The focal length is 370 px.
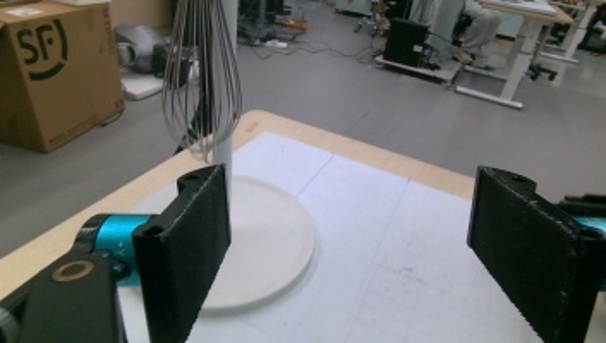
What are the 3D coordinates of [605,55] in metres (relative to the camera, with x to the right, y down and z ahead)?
(4.148, -1.593, 4.948)

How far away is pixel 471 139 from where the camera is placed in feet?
7.033

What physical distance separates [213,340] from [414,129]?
2.029 m

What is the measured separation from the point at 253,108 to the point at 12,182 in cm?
115.7

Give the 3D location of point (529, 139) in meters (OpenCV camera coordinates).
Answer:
(1.399, -0.196, 2.247)

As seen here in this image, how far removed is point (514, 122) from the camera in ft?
8.043

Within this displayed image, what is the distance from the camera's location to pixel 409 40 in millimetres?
2914

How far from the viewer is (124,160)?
158.5cm

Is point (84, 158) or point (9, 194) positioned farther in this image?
point (84, 158)

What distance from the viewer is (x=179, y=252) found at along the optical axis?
7.4cm

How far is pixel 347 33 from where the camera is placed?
4040 millimetres

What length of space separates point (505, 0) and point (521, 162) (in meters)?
1.231

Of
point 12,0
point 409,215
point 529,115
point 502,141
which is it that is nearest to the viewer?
point 409,215

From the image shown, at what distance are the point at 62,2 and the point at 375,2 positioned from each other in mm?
3133

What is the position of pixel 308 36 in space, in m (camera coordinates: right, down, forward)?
(0.052, -1.332, 3.679)

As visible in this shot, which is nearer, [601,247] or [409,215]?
[601,247]

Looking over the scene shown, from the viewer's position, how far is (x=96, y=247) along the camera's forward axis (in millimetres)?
75

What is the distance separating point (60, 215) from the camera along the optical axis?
1273 millimetres

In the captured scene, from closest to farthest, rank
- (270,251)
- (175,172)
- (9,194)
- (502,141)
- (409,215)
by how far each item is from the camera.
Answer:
(270,251), (409,215), (175,172), (9,194), (502,141)

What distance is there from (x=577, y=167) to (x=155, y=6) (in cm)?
304.0

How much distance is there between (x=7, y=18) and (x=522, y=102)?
3137 millimetres

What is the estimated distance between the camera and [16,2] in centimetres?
149.7

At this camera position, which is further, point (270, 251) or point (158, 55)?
point (158, 55)
